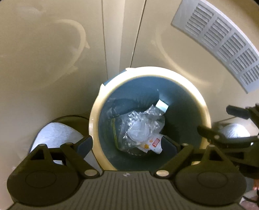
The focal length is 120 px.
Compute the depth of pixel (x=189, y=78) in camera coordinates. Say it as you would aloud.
twenty-nine centimetres
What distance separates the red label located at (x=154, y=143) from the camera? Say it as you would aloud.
forty-one centimetres
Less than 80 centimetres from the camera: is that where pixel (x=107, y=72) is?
yes
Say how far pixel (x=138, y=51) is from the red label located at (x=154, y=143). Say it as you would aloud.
thirty-one centimetres
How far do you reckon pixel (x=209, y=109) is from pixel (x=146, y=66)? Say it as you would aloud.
twenty-five centimetres
